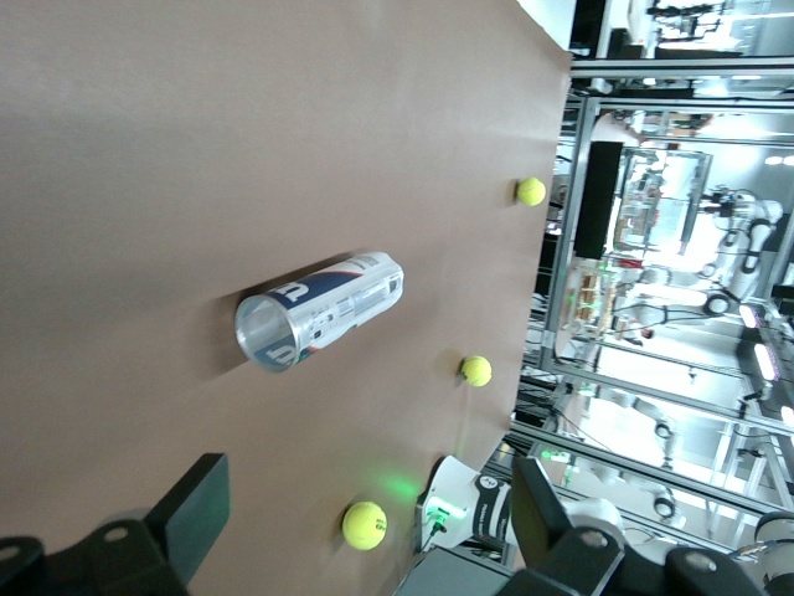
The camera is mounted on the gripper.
Tell me if the can @ (321, 312) is wider than 10cm. Return JSON.
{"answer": false}
Please tell me the depth of the can @ (321, 312) as seen from the camera. Give it in centimetres. Return JSON.
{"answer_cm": 46}
